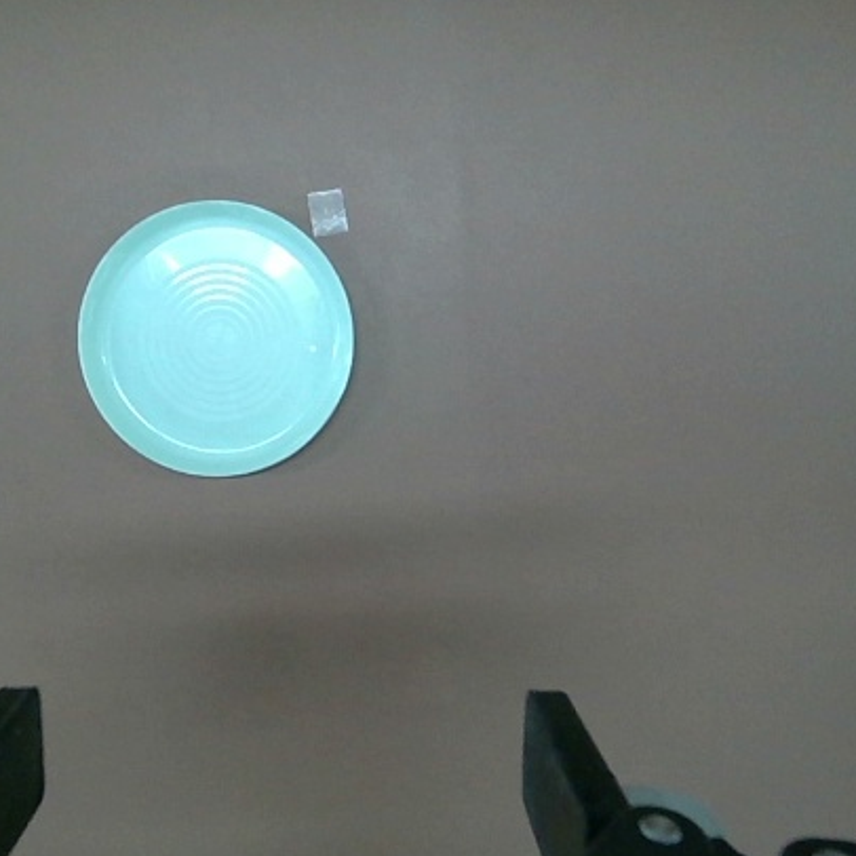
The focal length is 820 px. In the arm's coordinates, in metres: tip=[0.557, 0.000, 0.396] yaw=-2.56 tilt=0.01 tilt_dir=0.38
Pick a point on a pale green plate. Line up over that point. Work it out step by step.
Pale green plate: at (214, 338)
Where the gripper would land: (331, 440)
Offset right in the picture: about -0.079 m
Offset up in the picture: about 0.071 m
Picture right, in the arm's axes = (cos(yaw), sin(yaw)) = (cos(-2.56), sin(-2.56)) = (-0.836, -0.549)
Picture up, in the arm's axes = (-sin(yaw), cos(yaw)) = (0.549, -0.836)
Move = offset right * picture right + offset up * picture up = -0.079 * (-0.836, -0.549) + 0.071 * (0.549, -0.836) = (0.105, -0.016) m
New position = tip + move = (0.557, 0.000) + (0.105, -0.016) = (0.662, -0.016) m
Length of the move = sqrt(0.105^2 + (-0.016)^2) = 0.106 m
Lined up already (within 0.02 m)? 0.106 >= 0.02, so no
